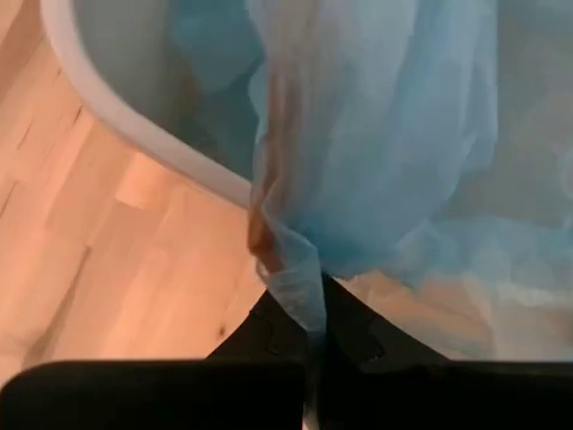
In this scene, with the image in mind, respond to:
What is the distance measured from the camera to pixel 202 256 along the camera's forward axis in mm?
355

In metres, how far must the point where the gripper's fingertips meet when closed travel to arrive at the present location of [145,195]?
0.268

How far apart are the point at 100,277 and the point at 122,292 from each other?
0.073 ft

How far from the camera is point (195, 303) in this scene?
35.4 centimetres

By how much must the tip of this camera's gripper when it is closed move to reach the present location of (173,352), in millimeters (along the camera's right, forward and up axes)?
(-109, 239, -106)

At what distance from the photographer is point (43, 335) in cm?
31.8

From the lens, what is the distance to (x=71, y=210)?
0.323 m

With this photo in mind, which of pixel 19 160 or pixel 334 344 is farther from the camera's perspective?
pixel 19 160

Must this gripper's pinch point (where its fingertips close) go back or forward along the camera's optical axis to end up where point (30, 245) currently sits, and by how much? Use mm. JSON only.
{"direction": "forward", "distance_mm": 204}

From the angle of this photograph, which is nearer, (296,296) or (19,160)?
(296,296)

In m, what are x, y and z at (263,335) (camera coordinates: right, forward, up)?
(-0.004, 0.066, -0.021)

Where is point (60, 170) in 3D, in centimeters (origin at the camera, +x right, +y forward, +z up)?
(-19.2, 32.0, 3.8)

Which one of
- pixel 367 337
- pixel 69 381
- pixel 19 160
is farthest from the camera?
pixel 19 160

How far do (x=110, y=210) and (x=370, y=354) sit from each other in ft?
1.046

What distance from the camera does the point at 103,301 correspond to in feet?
1.086

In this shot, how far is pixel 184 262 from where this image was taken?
35.0 centimetres

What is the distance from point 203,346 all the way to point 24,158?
0.740 ft

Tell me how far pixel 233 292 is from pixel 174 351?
76 mm

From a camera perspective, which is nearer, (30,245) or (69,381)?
(69,381)

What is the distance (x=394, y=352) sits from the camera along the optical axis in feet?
0.200

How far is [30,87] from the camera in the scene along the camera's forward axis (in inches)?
12.30

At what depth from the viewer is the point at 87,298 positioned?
327 mm

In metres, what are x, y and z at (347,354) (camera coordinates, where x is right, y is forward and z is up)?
(0.010, 0.065, -0.024)

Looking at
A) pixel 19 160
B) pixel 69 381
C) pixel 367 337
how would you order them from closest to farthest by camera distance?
1. pixel 69 381
2. pixel 367 337
3. pixel 19 160

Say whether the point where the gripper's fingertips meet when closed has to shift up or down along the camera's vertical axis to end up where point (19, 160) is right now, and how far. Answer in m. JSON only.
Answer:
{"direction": "up", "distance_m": 0.065}

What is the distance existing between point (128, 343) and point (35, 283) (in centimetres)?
9.3

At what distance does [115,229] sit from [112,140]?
7.8 cm
